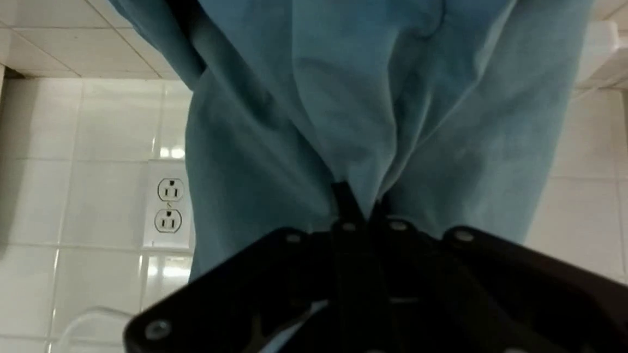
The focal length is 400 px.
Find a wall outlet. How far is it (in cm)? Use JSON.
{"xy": [168, 231], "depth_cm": 49.7}
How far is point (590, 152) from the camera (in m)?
0.478
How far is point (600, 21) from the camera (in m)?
0.336
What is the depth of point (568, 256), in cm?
46.2
